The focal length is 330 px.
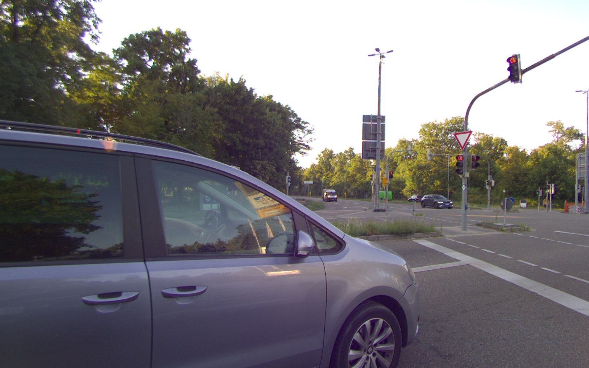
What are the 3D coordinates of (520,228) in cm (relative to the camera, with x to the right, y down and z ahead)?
(967, 182, 1395)

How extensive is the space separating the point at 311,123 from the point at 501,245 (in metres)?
59.2

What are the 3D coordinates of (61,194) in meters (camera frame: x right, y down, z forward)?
(-1.08, 0.05, 1.56)

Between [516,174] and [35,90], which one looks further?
[516,174]

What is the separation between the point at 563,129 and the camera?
75828mm

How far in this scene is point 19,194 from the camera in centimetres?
150

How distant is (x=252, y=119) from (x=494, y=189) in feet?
168

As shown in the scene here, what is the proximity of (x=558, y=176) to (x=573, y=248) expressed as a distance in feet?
196

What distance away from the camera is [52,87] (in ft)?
58.1

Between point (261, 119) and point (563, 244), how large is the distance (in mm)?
31493

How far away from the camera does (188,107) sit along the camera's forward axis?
26149 mm

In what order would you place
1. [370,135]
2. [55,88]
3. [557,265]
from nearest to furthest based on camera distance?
[557,265] → [55,88] → [370,135]

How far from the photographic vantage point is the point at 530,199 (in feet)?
184

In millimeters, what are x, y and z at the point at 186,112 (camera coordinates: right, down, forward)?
(-8459, -5337, 26162)

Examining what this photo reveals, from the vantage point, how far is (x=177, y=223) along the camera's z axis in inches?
119

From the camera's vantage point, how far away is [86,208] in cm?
154

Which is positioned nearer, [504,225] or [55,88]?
[504,225]

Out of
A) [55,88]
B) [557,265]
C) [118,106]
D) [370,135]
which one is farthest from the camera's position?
[118,106]

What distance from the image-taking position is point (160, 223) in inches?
106

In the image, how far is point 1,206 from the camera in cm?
149

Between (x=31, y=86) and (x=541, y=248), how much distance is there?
25.1m

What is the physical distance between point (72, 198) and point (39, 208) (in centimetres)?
18

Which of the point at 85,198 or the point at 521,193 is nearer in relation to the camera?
the point at 85,198
